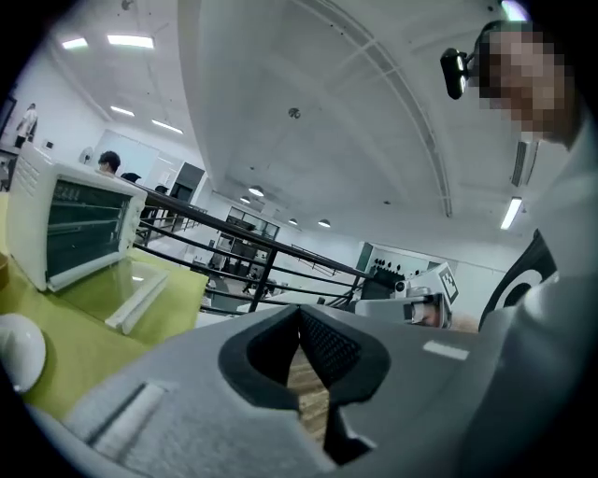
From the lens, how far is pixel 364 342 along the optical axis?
0.056 meters

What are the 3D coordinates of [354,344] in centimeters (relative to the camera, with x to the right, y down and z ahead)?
(2.8, 5.3, 5.8)

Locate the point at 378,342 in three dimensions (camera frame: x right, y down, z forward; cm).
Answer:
(4.0, 5.1, 5.5)

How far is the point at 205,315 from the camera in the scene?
3.537 feet

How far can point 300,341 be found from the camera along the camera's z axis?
10.0cm

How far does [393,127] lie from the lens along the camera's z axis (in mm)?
1740

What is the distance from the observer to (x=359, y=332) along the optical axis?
0.205 feet

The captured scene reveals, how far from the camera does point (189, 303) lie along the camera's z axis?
14.84 inches

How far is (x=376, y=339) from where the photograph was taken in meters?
0.056

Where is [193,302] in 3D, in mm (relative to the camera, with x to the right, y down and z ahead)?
(-359, 222, 401)

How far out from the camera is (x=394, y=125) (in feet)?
5.579

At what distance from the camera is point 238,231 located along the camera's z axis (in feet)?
3.486
